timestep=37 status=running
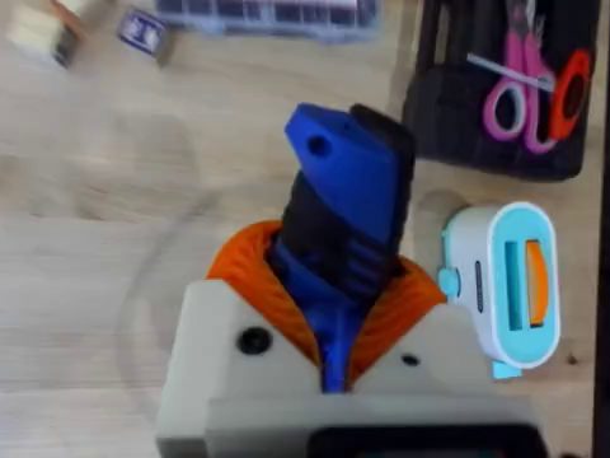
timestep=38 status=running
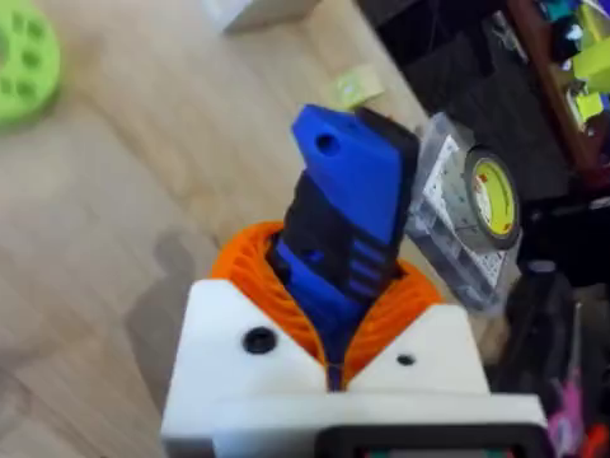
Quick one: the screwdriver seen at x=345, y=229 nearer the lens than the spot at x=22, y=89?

yes

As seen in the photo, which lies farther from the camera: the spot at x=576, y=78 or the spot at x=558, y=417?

the spot at x=576, y=78

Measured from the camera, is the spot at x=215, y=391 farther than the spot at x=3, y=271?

no

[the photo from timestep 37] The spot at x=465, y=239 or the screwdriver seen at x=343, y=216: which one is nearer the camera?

the screwdriver seen at x=343, y=216

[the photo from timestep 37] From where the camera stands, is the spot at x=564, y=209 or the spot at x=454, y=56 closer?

the spot at x=454, y=56

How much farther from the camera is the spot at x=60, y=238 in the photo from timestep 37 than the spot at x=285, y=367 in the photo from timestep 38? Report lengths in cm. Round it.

26 centimeters

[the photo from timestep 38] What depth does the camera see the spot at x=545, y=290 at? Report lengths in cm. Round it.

54 centimeters

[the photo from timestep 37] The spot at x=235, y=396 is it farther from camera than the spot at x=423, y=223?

no

